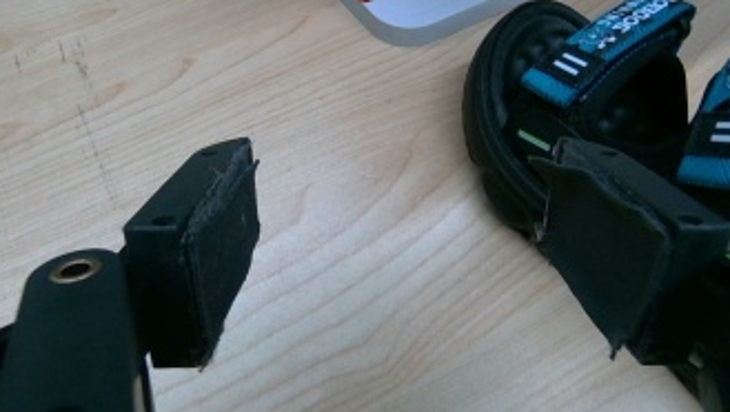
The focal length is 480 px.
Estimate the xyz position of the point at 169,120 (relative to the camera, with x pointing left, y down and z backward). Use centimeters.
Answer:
(8.8, -3.9, -21.5)

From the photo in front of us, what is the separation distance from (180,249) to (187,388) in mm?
105

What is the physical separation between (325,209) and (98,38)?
15.7 centimetres

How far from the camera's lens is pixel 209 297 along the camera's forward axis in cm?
8.1

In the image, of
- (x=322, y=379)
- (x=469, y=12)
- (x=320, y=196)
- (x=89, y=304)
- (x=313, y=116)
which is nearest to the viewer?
(x=89, y=304)

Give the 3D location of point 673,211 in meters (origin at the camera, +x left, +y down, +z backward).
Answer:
(-0.049, 0.001, -0.075)

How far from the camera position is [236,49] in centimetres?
23.9

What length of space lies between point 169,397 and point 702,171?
6.65 inches

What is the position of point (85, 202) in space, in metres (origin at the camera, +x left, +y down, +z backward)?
(0.112, -0.002, -0.194)

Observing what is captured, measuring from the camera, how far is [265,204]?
0.194 metres

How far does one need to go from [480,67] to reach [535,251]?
0.079m

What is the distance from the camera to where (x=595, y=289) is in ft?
0.296

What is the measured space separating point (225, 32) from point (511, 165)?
16.3 cm

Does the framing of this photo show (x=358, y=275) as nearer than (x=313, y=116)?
Yes

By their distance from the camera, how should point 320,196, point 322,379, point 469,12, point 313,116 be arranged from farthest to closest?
point 469,12, point 313,116, point 320,196, point 322,379

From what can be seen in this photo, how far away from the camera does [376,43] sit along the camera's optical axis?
242 millimetres

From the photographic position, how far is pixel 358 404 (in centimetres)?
15.7

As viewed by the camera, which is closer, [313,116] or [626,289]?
[626,289]

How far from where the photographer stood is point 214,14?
0.829 ft

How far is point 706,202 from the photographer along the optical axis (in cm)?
12.4

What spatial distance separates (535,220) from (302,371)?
0.316ft

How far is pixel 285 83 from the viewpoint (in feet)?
0.747

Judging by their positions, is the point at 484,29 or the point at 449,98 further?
the point at 484,29
